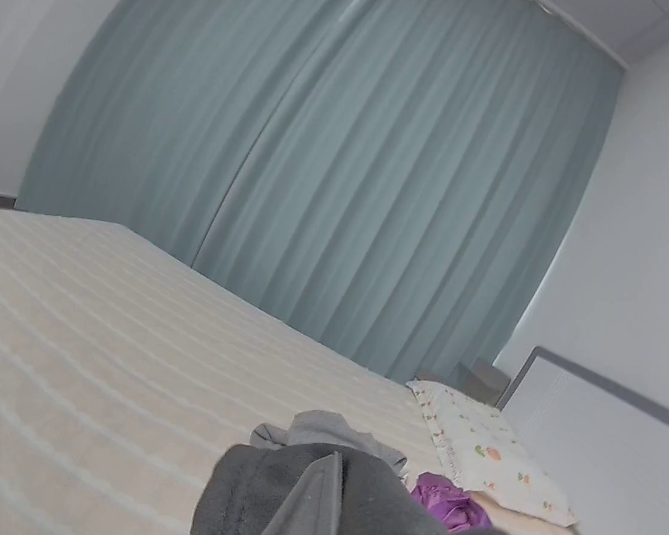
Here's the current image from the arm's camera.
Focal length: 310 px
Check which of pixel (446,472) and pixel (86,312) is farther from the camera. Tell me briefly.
Pixel (446,472), it's more distant.

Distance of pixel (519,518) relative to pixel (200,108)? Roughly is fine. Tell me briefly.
Close to 220 cm.

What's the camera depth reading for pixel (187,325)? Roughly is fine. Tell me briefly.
I'd estimate 76 cm.

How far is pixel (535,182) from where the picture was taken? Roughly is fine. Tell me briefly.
151 cm from the camera.

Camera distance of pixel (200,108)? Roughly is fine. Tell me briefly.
Depth: 158 cm.

